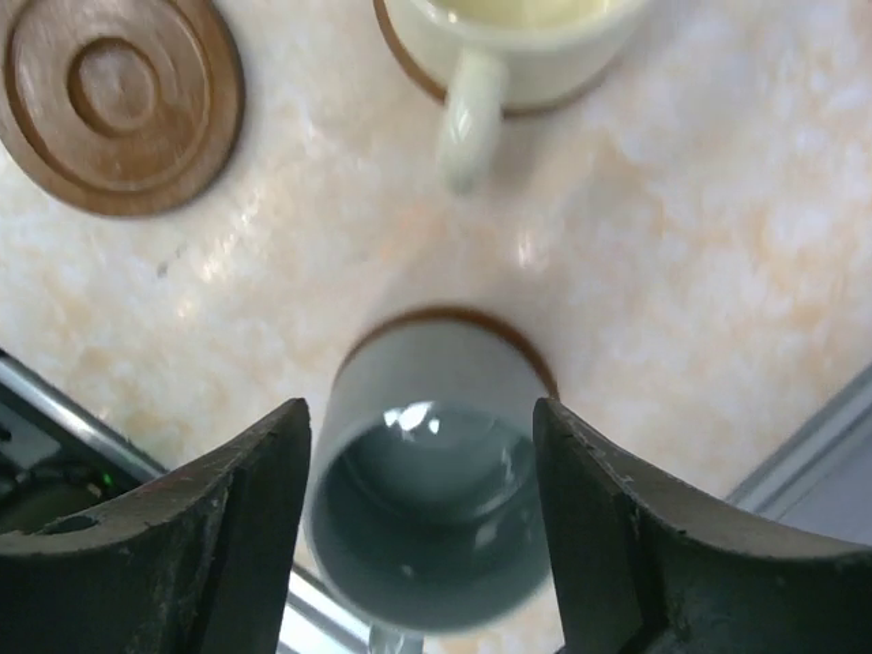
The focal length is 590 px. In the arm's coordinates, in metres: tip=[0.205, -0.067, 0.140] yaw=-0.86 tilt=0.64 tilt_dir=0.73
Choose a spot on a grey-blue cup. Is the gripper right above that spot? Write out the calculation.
Grey-blue cup: pixel (423, 511)
Spot straight below the gripper: (431, 313)
Gap right in the image: about -0.004 m
Gap up in the image: about -0.093 m
Image right, in the arm's axes = (cos(yaw), sin(yaw)) = (cos(-0.86), sin(-0.86)) = (0.652, -0.758)
Image up, in the arm's axes = (-sin(yaw), cos(yaw)) = (0.758, 0.652)
Move = gap right * image right + gap up * image up = -0.004 * (0.652, -0.758) + (-0.093) * (0.758, 0.652) = (-0.073, -0.058) m
Goal = tip + move = (0.205, -0.067) + (-0.073, -0.058) = (0.132, -0.125) m
Distance to move = sqrt((-0.073)^2 + (-0.058)^2) = 0.093 m
Lined up (within 0.02 m)? 0.093 >= 0.02, so no
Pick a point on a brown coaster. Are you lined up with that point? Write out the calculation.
Brown coaster: pixel (111, 74)
Spot straight below the gripper: (431, 313)
Gap right in the image: about -0.136 m
Gap up in the image: about 0.104 m
Image right, in the arm's axes = (cos(yaw), sin(yaw)) = (cos(-0.86), sin(-0.86)) = (0.652, -0.758)
Image up, in the arm's axes = (-sin(yaw), cos(yaw)) = (0.758, 0.652)
Move = gap right * image right + gap up * image up = -0.136 * (0.652, -0.758) + 0.104 * (0.758, 0.652) = (-0.010, 0.171) m
Goal = tip + move = (0.205, -0.067) + (-0.010, 0.171) = (0.195, 0.104) m
Distance to move = sqrt((-0.010)^2 + 0.171^2) = 0.171 m
Lined up (within 0.02 m)? 0.171 >= 0.02, so no
